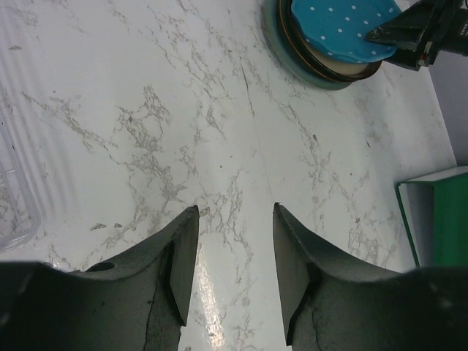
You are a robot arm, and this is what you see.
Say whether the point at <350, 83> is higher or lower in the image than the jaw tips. Higher
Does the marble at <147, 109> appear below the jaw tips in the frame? No
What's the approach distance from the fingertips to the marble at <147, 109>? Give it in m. 0.230 metres
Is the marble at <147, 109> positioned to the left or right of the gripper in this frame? Left
